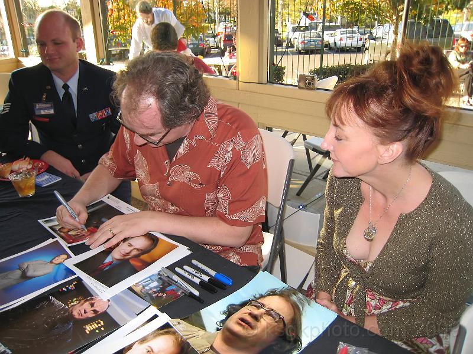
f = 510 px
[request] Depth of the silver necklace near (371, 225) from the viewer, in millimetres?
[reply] 1298 millimetres
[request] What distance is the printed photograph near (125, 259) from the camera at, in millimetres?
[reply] 1175 millimetres
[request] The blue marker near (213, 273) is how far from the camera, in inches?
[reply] 44.1 inches
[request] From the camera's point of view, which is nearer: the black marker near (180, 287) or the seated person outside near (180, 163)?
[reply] The black marker
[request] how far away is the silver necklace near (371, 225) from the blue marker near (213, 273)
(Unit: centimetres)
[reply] 44.1 centimetres
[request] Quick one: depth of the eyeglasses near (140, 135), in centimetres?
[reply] 129.6 centimetres
